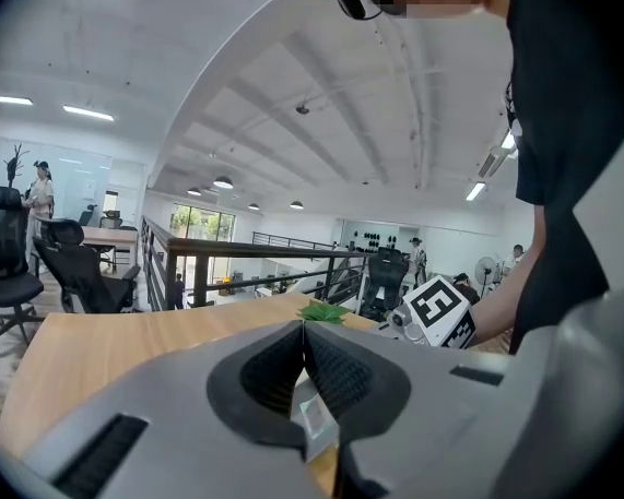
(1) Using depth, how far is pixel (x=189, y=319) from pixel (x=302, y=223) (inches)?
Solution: 251.7
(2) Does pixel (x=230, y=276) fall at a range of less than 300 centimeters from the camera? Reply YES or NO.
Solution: NO
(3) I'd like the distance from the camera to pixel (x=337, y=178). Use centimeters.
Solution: 628.9
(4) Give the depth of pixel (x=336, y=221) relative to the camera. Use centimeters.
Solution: 641.6
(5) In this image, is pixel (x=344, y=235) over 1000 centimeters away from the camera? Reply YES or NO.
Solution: NO
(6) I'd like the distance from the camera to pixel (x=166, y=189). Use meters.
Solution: 5.132
